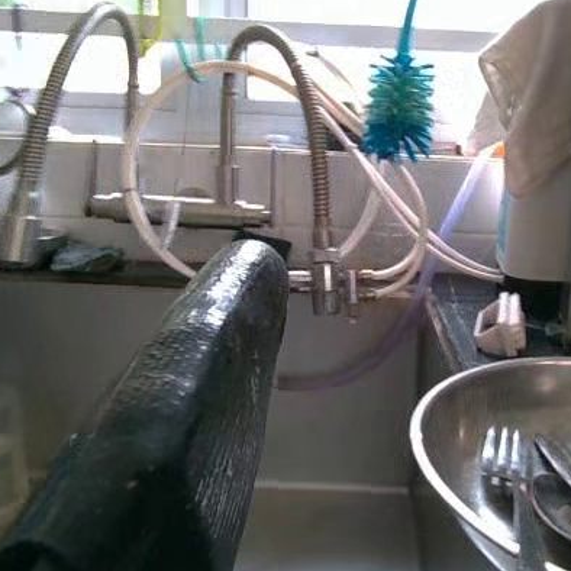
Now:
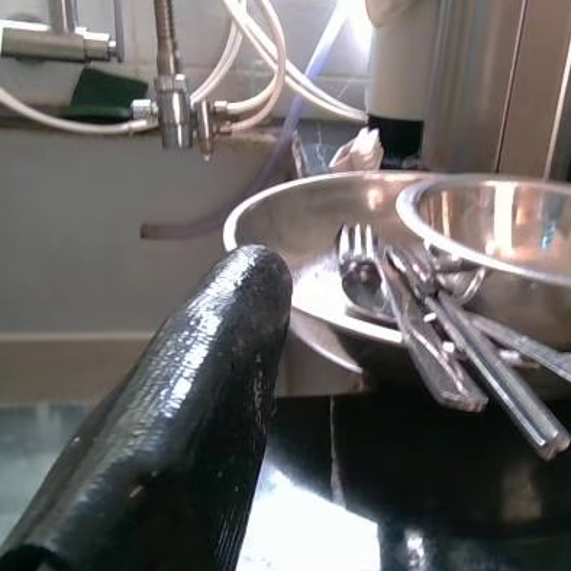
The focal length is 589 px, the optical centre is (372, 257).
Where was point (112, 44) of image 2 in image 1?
[266, 212]
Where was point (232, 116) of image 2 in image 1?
[376, 282]
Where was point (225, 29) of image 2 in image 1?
[363, 193]
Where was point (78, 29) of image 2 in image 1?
[239, 201]
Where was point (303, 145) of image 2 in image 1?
[440, 305]
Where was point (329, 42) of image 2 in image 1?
[462, 203]
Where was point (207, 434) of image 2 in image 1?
on the gripper
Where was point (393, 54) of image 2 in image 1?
[531, 220]
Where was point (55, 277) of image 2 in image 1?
hidden
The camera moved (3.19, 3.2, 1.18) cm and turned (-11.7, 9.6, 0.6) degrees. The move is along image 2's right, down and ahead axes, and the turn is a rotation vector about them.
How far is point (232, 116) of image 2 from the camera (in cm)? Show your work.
Match in image 1: (376, 282)
Lens distortion: small
Without the rotation = (376, 282) rotated by (11.7, -9.6, -0.6) degrees = (275, 161)
Shift in y = 161 - 116 = 45 px
Pixels from centre = 161 - 257 = -96 px
Depth = (focal length * move down - pixels from centre * move ahead) / shift = (589 * 3.2 - (-96) * 1.18) / 45 = (1884.8 - (-113.28)) / 45 = 1998.08 / 45 = 44.4 cm
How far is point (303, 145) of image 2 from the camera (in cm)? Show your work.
Match in image 1: (440, 305)
Lens distortion: small
Without the rotation = (440, 305) rotated by (11.7, -9.6, -0.6) degrees = (341, 184)
Shift in y = 184 - 145 = 39 px
Pixels from centre = 184 - 257 = -73 px
Depth = (focal length * move down - pixels from centre * move ahead) / shift = (589 * 3.2 - (-73) * 1.18) / 39 = (1884.8 - (-86.14)) / 39 = 1970.94 / 39 = 50.5 cm
